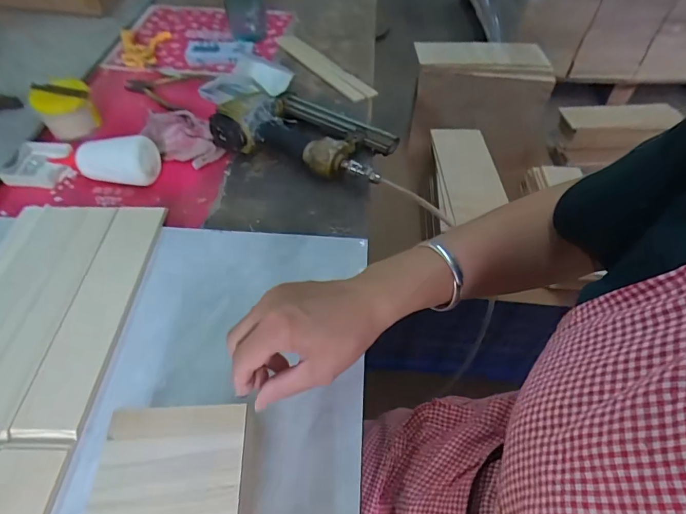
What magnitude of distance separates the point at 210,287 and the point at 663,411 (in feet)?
1.319

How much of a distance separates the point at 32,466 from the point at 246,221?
322 millimetres

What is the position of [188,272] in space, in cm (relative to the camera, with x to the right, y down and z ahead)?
(-17.4, 1.8, 45.5)

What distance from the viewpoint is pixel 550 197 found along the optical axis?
1.119 ft

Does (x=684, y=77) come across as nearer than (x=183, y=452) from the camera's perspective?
No

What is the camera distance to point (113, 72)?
29.07 inches

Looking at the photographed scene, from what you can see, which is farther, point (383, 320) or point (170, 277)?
point (170, 277)

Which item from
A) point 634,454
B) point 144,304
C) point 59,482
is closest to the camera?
point 634,454

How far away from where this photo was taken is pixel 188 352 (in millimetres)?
403

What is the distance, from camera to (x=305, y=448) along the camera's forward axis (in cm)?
35.1

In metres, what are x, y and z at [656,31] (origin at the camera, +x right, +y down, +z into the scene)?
(1.301, -0.936, 1.675)

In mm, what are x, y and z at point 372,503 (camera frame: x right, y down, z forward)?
(28, 237, 388)

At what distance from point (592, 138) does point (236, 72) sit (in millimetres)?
796

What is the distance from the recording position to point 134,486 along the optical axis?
27.4 centimetres

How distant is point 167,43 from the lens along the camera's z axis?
2.621ft

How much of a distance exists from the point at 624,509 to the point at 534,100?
3.055 ft

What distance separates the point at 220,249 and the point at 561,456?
1.298ft

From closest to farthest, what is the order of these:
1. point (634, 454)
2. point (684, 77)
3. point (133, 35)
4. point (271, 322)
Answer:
1. point (634, 454)
2. point (271, 322)
3. point (133, 35)
4. point (684, 77)

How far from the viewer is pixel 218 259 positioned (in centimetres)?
46.5

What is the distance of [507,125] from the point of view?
919mm

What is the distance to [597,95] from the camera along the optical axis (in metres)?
1.850

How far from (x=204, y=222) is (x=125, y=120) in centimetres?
27.0

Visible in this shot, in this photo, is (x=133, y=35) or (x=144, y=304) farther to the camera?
(x=133, y=35)
